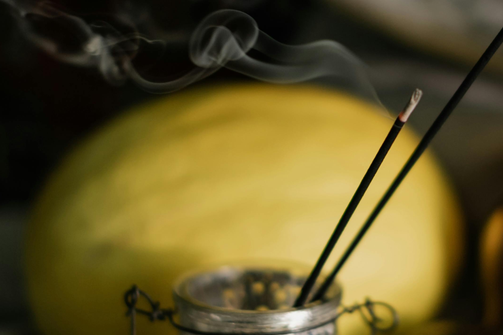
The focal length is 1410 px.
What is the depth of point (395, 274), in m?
0.61
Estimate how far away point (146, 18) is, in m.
0.74
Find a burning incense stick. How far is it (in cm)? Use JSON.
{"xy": [436, 125], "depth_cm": 47.7}
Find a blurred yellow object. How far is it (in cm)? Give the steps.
Position in the image: (229, 215)
Endpoints: (26, 253), (446, 181)
Size in the image = √((446 - 26)² + (253 - 181)²) = 426 px
True size ≈ 18.2 cm
Depth = focal length × true size / size in the image = 1410 × 18.2 / 426 = 60.2 cm
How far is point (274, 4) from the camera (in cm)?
77.8
